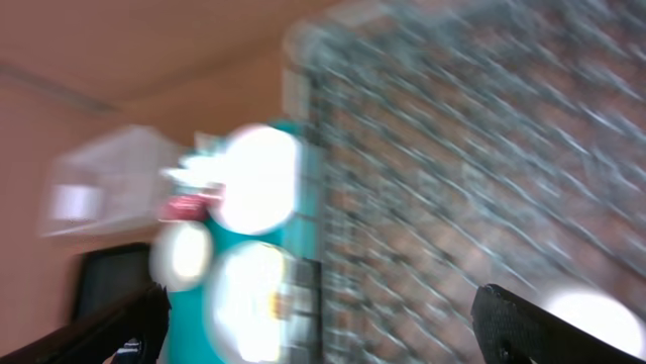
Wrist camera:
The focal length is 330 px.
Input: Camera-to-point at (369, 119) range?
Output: Roughly 48.8 centimetres.
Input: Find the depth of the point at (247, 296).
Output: Roughly 52.0 centimetres.
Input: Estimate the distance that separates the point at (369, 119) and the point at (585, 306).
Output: Roughly 33.0 centimetres.
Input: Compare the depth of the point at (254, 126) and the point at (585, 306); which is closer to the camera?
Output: The point at (585, 306).
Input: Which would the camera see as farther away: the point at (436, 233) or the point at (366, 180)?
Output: The point at (366, 180).
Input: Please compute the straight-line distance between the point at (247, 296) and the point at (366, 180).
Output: Roughly 26.4 centimetres.
